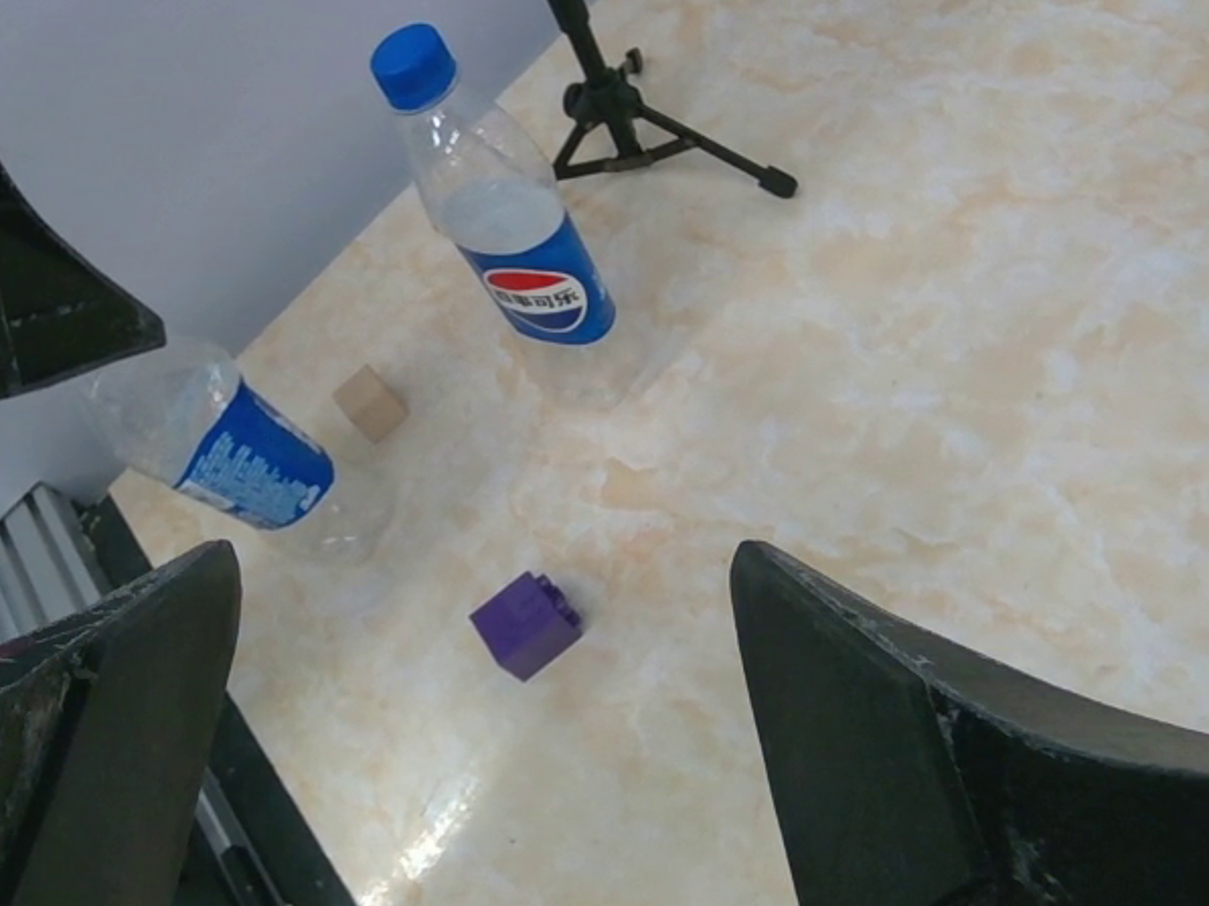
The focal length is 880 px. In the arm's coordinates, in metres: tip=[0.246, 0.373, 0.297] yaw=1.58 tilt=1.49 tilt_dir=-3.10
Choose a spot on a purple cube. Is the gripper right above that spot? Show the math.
Purple cube: pixel (529, 623)
Where the gripper would land: (758, 850)
Offset right in the picture ≈ -0.086 m
Offset up in the picture ≈ 0.102 m
Picture right, in the arm's axes = (cos(yaw), sin(yaw)) = (cos(1.58), sin(1.58)) = (-0.009, 1.000)
Picture up, in the arm's axes = (-sin(yaw), cos(yaw)) = (-1.000, -0.009)
Move = offset right * picture right + offset up * picture up = -0.086 * (-0.009, 1.000) + 0.102 * (-1.000, -0.009) = (-0.101, -0.087) m
New position = tip + move = (0.246, 0.373) + (-0.101, -0.087) = (0.145, 0.286) m
Distance to move = sqrt((-0.101)^2 + (-0.087)^2) = 0.133 m
Lined up (within 0.02 m)? 0.133 >= 0.02, so no
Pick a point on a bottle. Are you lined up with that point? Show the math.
Bottle: pixel (480, 167)
Where the gripper would land: (758, 850)
Offset right in the picture ≈ -0.044 m
Offset up in the picture ≈ 0.234 m
Picture right, in the arm's axes = (cos(yaw), sin(yaw)) = (cos(1.58), sin(1.58)) = (-0.009, 1.000)
Picture up, in the arm's axes = (-sin(yaw), cos(yaw)) = (-1.000, -0.009)
Move = offset right * picture right + offset up * picture up = -0.044 * (-0.009, 1.000) + 0.234 * (-1.000, -0.009) = (-0.234, -0.046) m
New position = tip + move = (0.246, 0.373) + (-0.234, -0.046) = (0.012, 0.327) m
Distance to move = sqrt((-0.234)^2 + (-0.046)^2) = 0.238 m
Lined up (within 0.02 m)? 0.238 >= 0.02, so no
